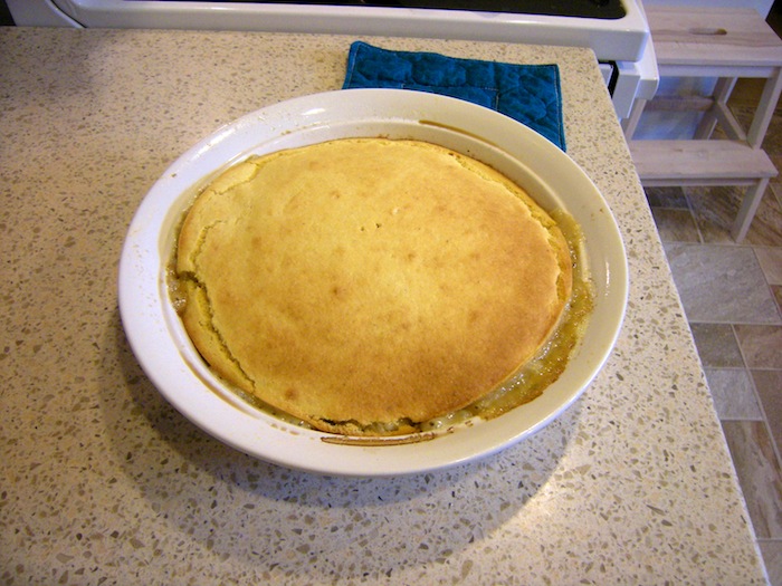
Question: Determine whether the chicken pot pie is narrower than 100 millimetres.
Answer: no

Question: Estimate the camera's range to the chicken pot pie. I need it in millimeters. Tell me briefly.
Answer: It's roughly 494 millimetres from the lens.

